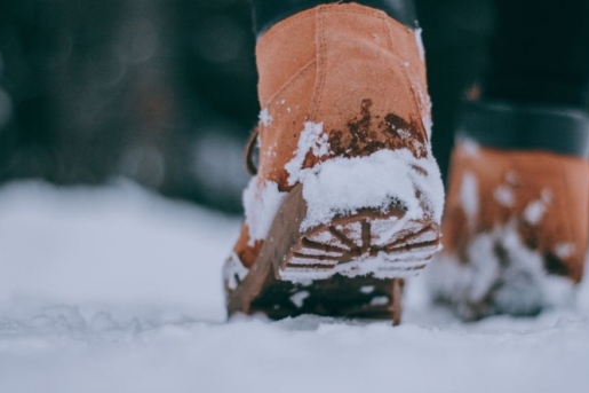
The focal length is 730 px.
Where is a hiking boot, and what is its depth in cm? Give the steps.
Pixel: (515, 211)
Opposite edges: (490, 314), (542, 108)
Span in pixels = sqrt((542 - 490)**2 + (314 - 108)**2) = 212 px
True span ~ 16.1 cm
Distance from the camera = focal length * true span / span in pixels = 730 * 16.1 / 212 = 55.4 cm
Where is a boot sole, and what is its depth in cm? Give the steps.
Pixel: (336, 264)
Opposite edges: (227, 289), (439, 245)
Span in pixels = sqrt((439 - 227)**2 + (289 - 245)**2) = 217 px
True span ~ 12.4 cm
Distance from the camera = focal length * true span / span in pixels = 730 * 12.4 / 217 = 41.7 cm
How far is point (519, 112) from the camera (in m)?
0.551
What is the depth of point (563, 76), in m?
0.557
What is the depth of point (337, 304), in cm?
46.1
